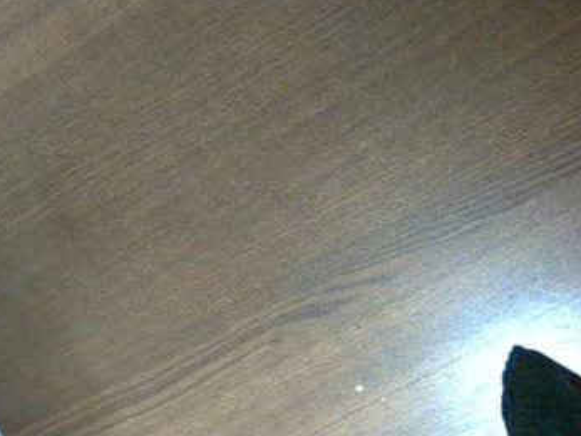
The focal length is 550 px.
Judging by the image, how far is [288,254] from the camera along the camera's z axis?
41.4cm

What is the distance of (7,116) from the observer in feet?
1.29

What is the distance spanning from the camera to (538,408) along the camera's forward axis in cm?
9.1

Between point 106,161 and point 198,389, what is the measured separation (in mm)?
187

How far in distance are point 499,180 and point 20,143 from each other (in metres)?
0.36

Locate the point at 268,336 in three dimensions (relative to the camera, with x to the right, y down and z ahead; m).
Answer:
(-0.018, 0.088, 0.415)

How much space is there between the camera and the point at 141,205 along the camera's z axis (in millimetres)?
404

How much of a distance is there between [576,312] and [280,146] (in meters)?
0.24

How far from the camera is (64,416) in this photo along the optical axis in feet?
1.33

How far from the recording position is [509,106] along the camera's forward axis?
0.42 m

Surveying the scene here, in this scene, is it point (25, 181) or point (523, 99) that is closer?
point (25, 181)

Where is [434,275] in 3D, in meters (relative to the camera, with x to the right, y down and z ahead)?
(0.103, 0.042, 0.423)

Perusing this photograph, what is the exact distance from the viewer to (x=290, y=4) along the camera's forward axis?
0.41 m

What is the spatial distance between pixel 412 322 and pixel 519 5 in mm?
247

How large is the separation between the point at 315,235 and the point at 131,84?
0.595 feet

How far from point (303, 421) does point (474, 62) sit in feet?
0.96

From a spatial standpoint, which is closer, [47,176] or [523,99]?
[47,176]

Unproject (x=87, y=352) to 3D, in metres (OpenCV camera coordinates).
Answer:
(-0.156, 0.104, 0.405)

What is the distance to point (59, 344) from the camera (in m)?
0.40

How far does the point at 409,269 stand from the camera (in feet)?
1.38
